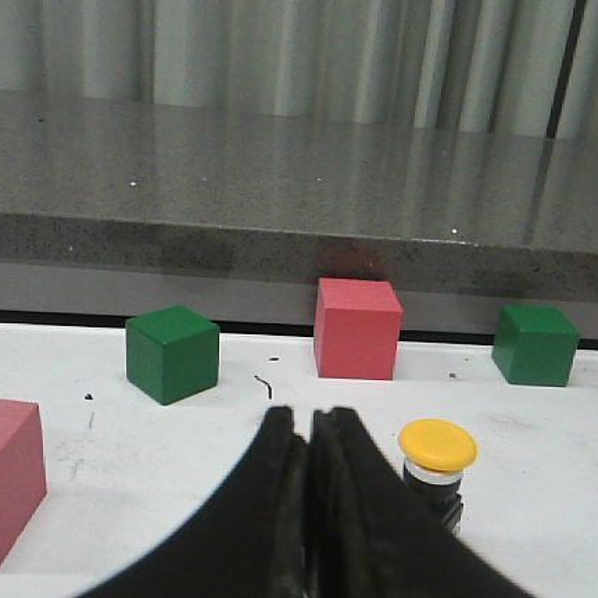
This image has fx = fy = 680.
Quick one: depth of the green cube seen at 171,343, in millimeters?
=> about 461 mm
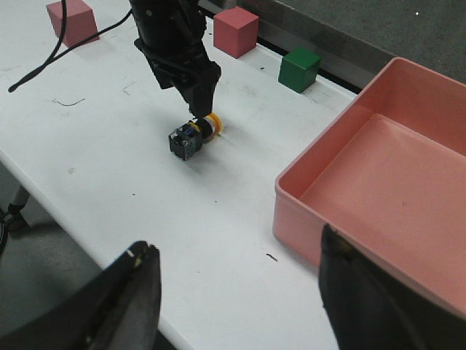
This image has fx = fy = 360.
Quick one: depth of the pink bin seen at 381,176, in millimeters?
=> about 504 mm
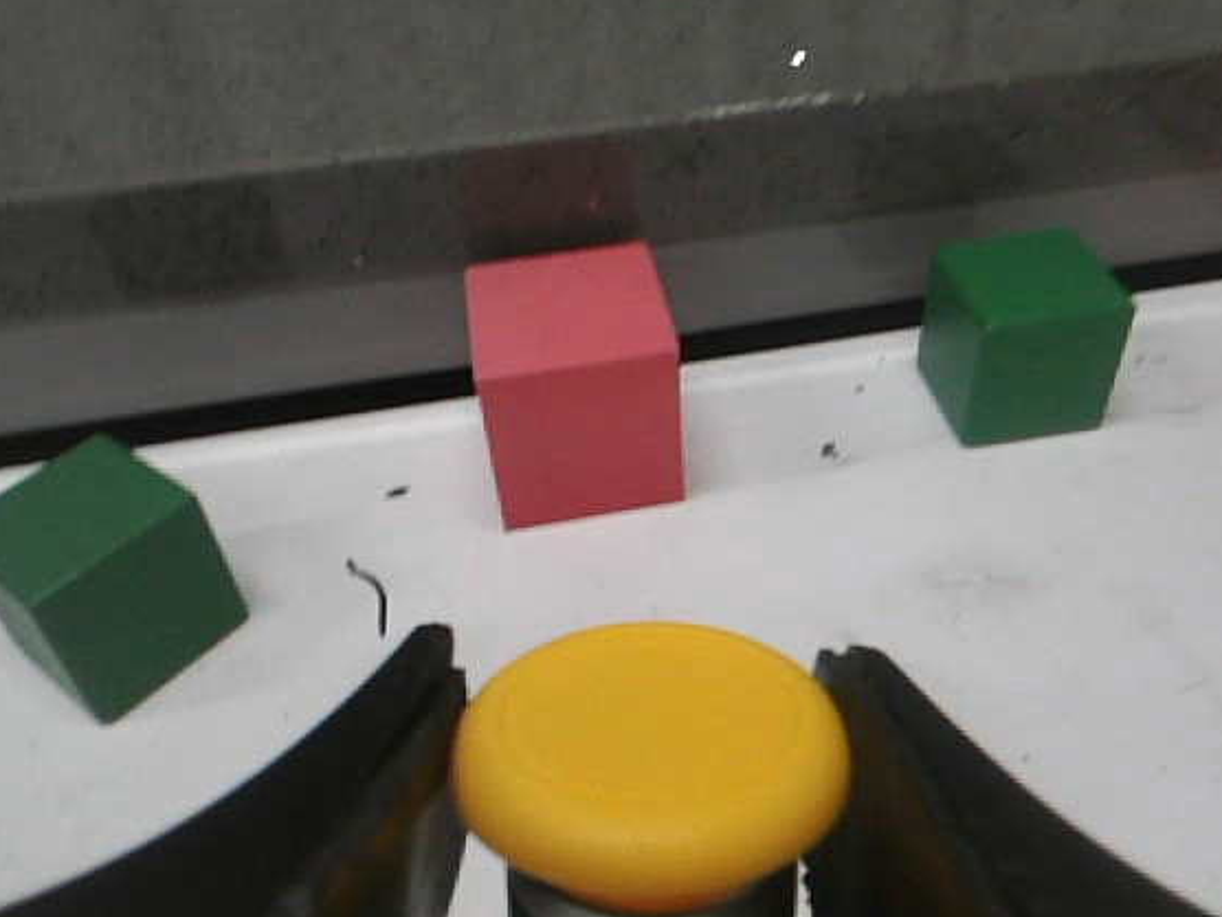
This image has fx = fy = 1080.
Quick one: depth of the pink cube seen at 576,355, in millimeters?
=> about 311 mm
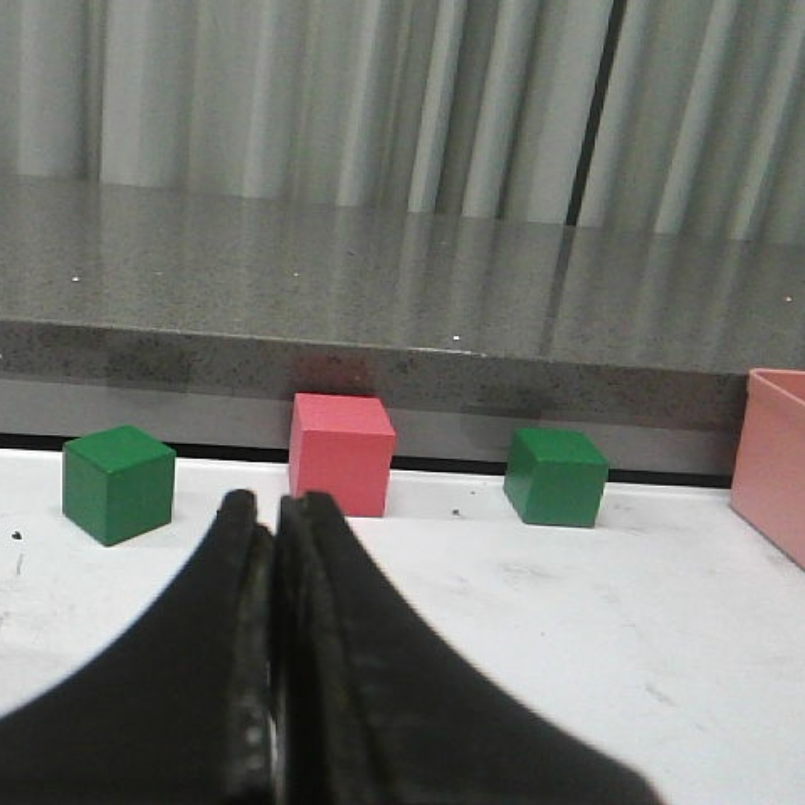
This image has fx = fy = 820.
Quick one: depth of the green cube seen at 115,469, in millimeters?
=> about 466 mm
